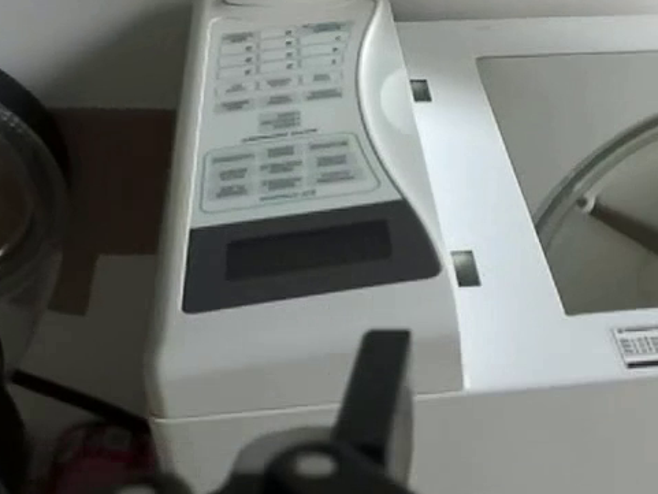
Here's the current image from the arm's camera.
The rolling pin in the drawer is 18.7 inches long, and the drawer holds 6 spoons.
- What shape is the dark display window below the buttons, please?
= Rectangular
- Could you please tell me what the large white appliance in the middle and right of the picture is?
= A microwave oven
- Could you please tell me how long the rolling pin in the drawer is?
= The rolling pin is 18.7 inches long.
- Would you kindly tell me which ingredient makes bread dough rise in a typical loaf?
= Yeast
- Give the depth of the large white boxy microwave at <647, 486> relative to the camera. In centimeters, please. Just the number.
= 36.1
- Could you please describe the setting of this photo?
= It looks like an indoor space with a plain, pale wall at the top of the picture.
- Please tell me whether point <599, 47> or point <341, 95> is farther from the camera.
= point <599, 47>
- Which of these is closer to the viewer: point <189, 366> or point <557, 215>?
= point <189, 366>
